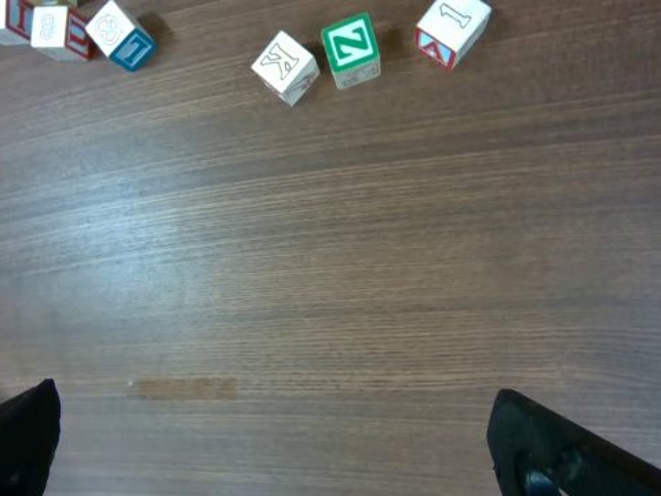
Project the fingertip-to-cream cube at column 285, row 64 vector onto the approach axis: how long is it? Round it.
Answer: 9 in.
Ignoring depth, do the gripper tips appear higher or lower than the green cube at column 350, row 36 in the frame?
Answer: Lower.
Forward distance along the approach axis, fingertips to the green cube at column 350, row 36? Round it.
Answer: 9 in.
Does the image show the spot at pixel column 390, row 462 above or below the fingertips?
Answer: Below.
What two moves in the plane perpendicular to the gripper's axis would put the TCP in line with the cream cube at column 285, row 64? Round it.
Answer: Right: 0 in, up: 2 in.
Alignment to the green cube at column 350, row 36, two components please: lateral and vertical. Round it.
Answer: Right: 2 in, up: 3 in.
